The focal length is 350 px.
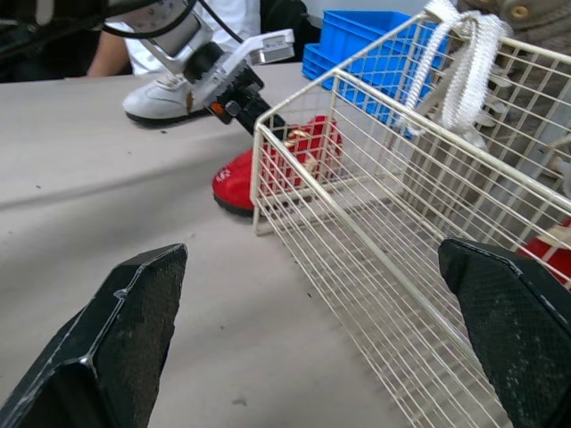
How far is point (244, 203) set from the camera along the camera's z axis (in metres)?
0.321

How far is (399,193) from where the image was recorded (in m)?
0.366

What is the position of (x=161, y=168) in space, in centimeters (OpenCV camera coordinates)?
(-13.6, -5.3, 38.2)

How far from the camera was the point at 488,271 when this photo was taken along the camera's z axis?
0.258 feet

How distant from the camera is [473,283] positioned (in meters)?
0.085

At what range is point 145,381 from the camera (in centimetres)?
7.2

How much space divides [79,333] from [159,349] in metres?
0.024

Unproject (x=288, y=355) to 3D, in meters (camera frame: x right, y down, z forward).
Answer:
(0.003, 0.093, 0.233)

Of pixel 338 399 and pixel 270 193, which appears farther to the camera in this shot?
pixel 270 193

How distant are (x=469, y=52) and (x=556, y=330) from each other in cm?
19.5

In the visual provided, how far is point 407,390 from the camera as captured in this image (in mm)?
220

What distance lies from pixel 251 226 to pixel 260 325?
0.350 ft

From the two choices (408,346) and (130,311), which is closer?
(130,311)

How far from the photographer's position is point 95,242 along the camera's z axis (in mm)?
292

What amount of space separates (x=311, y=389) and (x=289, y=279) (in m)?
0.088

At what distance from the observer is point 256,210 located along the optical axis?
306 millimetres

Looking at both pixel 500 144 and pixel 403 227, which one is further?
pixel 403 227

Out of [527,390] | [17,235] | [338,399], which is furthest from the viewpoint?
[17,235]

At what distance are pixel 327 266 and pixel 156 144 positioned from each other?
267 mm

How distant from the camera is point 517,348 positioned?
69mm

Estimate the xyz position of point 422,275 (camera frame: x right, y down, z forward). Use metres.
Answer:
(0.118, 0.050, 0.297)

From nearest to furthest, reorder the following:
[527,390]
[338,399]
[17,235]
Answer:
[527,390]
[338,399]
[17,235]

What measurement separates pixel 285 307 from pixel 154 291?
0.633 feet
